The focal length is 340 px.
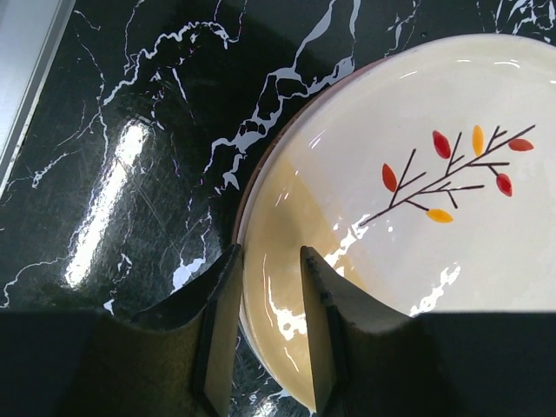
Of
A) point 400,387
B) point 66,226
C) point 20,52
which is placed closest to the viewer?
point 400,387

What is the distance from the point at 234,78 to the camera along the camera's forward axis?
195 millimetres

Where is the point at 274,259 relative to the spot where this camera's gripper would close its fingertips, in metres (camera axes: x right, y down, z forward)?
(0.000, 0.002, 0.006)

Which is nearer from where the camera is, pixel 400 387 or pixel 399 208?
pixel 400 387

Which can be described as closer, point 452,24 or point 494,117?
point 494,117

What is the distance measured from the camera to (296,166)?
143mm

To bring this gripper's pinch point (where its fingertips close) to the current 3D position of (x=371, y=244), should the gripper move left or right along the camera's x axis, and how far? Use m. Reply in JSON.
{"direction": "right", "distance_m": 0.045}

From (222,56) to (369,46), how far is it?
0.090 meters

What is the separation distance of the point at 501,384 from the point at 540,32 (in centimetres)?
29.0

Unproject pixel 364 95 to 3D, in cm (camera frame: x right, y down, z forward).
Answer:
(3.5, -4.8, 13.8)

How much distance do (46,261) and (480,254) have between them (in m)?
0.244

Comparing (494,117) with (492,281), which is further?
(492,281)

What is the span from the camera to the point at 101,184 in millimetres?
196

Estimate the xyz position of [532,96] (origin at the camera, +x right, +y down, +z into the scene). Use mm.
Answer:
(112, -51, 149)

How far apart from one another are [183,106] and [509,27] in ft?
0.722

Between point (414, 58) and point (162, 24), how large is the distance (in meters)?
0.130

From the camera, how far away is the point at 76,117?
0.183 meters

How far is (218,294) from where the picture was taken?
0.092m

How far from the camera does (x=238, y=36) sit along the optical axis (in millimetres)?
189

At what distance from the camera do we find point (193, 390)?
0.218 feet

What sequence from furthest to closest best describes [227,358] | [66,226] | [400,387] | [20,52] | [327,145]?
[66,226]
[20,52]
[327,145]
[227,358]
[400,387]

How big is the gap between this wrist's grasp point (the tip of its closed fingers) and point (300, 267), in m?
0.017

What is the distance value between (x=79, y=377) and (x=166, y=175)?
0.589ft

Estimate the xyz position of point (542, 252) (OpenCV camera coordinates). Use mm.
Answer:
(136, 21, 174)

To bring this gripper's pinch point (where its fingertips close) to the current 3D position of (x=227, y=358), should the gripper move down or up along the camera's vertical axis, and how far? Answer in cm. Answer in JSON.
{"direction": "down", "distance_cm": 2.8}

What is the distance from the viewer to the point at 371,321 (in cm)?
7.0

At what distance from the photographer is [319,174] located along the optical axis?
0.146 m
